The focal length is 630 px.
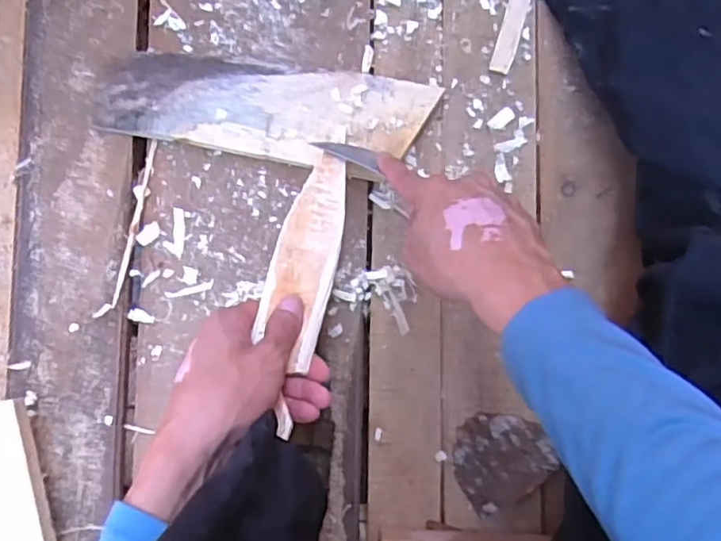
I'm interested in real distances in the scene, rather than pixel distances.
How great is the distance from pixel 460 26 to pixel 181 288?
0.340 metres

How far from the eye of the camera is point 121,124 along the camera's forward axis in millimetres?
536

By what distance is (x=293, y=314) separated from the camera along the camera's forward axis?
1.475 ft

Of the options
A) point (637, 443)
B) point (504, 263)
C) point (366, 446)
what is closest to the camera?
point (637, 443)

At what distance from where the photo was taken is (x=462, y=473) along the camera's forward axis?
0.531 metres

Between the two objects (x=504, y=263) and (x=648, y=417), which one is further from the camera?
(x=504, y=263)

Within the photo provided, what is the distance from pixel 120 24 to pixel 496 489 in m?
0.511

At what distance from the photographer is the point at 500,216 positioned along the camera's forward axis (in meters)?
0.393

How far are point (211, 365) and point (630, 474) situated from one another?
24.4cm

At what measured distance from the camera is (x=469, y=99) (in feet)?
1.857

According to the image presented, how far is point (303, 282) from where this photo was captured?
18.49 inches

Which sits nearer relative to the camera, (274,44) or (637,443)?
(637,443)

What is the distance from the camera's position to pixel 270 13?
0.563m

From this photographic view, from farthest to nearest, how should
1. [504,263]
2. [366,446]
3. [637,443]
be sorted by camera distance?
[366,446], [504,263], [637,443]

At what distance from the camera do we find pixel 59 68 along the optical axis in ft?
1.814

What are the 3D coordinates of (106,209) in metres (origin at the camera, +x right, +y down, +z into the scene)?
(-0.213, -0.052, 0.545)

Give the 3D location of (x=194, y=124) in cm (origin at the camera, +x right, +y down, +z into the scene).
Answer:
(-13.8, -12.3, 53.8)

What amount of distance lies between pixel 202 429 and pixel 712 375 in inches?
12.48

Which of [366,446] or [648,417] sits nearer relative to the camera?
[648,417]

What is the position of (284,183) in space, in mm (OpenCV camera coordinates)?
(-66, -75, 552)

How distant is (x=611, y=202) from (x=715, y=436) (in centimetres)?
31.3

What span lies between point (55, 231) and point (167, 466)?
27.7 centimetres

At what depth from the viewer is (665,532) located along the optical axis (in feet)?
0.904
